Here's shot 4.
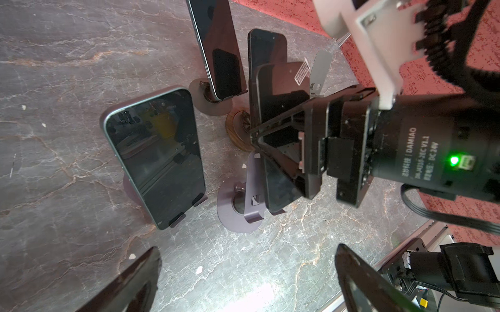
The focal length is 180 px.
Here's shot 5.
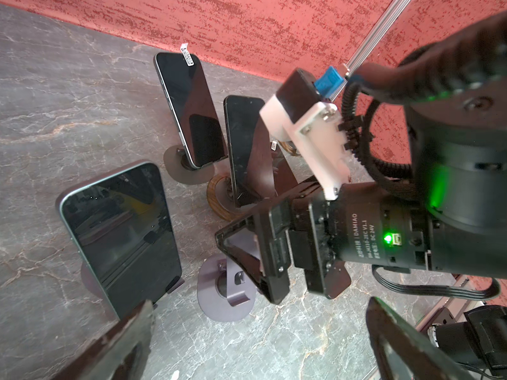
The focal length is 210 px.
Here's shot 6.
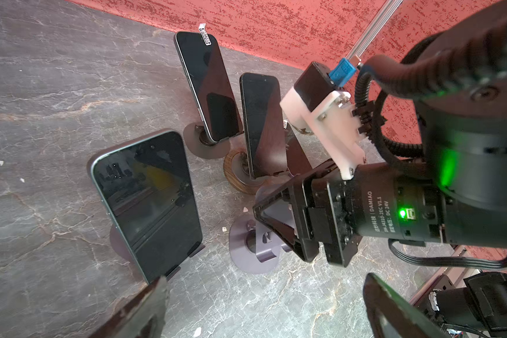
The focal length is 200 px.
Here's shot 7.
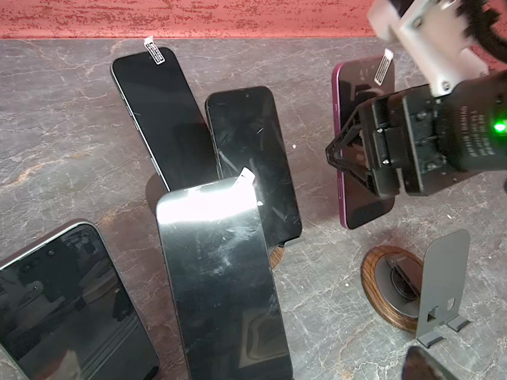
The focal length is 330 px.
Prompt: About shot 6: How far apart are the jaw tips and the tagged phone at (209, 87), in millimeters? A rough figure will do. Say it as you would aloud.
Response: two hundred seventy-seven millimetres

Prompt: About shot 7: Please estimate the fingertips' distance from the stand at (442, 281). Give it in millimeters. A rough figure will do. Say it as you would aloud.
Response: three hundred five millimetres

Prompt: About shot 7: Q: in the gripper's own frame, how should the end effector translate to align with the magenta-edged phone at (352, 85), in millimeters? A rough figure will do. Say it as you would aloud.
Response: right one hundred millimetres, up thirty-one millimetres

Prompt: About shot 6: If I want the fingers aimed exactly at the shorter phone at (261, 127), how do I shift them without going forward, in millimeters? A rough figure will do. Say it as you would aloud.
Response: left four millimetres, up eleven millimetres

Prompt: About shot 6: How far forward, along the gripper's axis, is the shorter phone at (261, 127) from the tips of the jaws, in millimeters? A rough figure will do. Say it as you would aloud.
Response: two hundred thirty-nine millimetres

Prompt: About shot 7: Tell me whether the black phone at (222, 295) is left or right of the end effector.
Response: left

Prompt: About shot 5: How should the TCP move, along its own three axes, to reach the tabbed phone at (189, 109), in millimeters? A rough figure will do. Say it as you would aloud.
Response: left ninety-five millimetres, up forty-seven millimetres, forward two hundred fifty-four millimetres

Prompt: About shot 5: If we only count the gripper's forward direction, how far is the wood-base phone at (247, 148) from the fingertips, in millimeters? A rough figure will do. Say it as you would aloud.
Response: two hundred forty-one millimetres

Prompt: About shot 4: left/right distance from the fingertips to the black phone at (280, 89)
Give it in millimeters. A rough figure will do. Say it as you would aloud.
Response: right thirty-three millimetres

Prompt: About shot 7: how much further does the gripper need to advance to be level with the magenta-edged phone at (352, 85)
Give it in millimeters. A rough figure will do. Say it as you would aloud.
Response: two hundred twenty-five millimetres

